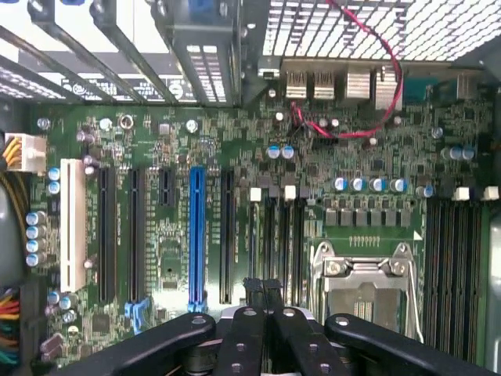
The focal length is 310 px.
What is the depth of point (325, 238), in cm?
21.6
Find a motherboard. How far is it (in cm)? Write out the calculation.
Location: (185, 203)
Endpoints: (36, 235), (481, 224)
Apparent size = √((481 − 36)² + (235 − 224)²) = 445 px
Actual size ≈ 30.7 cm
Distance = focal length × actual size ÷ apparent size = 310 × 30.7 ÷ 445 = 21.4 cm
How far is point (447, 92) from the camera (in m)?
0.200
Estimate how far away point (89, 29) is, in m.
0.110
